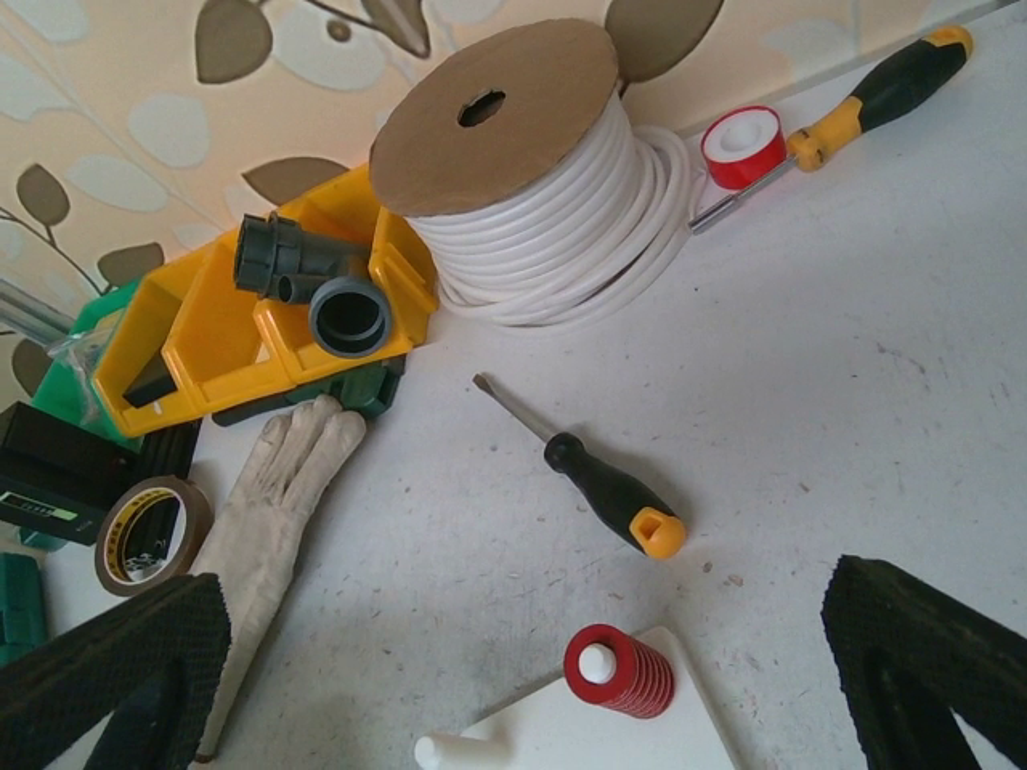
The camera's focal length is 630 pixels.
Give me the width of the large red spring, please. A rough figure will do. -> 1 inch.
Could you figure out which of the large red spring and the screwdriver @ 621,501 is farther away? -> The screwdriver.
